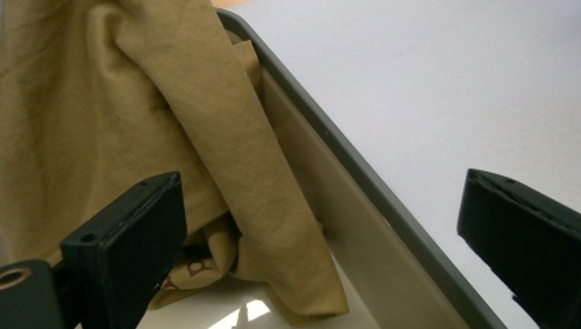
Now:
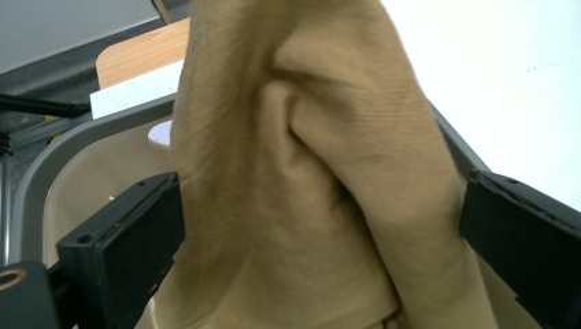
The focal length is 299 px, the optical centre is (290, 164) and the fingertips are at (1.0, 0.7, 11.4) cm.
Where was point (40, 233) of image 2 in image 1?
out of view
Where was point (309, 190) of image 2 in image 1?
[128, 90]
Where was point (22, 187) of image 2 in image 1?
out of view
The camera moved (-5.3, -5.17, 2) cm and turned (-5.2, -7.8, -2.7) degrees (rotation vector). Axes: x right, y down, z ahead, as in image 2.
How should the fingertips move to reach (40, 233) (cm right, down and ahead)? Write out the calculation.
Same point in image 1: out of view, so can't triangulate
Depth by eye ≈ 13.4 cm
Right of the camera ≈ -11.4 cm
Down from the camera ≈ 3.1 cm
From the fingertips = (right, down, depth) - fingertips = (-11.4, 3.1, 13.4) - (1.0, 0.7, 11.4) = (-12.4, 2.4, 2.0) cm
Between the fingers? no
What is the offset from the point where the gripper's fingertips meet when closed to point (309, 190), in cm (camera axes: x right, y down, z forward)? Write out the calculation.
Same point in image 1: (128, 90)
Lens distortion: small
Corrected for the turn = (128, 90) rotated by (5.2, 7.8, 2.7) degrees = (178, 59)
Disparity in x = 178 - 309 = -131 px
Pixels from centre = 178 - 290 = -112 px
Depth = (focal length * move right - pixels from centre * move ahead) / disparity = (299 * (-5.3) - (-112) * 2) / (-131) = (-1584.7 - (-224)) / (-131) = -1360.7 / (-131) = 10.4 cm
Right of the camera = (x - centre x) * depth / focal length = (309 - 290) * 10.4 / 299 = 0.7 cm
Down from the camera = (y - centre y) * depth / focal length = (190 - 164) * 10.4 / 299 = 0.9 cm
From the fingertips = (right, down, depth) - fingertips = (0.7, 0.9, 10.4) - (1.0, 0.7, 11.4) = (-0.3, 0.2, -1.0) cm
Between the fingers? yes
